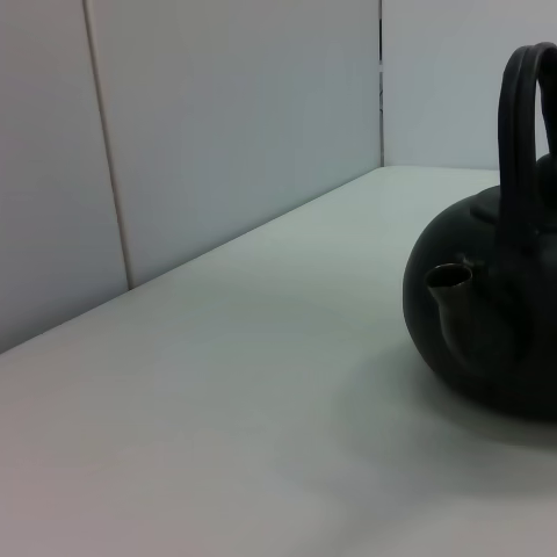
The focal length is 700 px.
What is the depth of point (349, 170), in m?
0.76
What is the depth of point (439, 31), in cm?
73.6
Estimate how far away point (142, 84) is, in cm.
48.2
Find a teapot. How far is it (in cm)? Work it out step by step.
Pixel: (539, 281)
Endpoints: (538, 44), (538, 418)
Size in pixels = 418 − 44 = 374 px
Actual size ≈ 15.8 cm
Distance from the camera = focal length × actual size ÷ size in pixels = 700 × 15.8 ÷ 374 = 29.6 cm
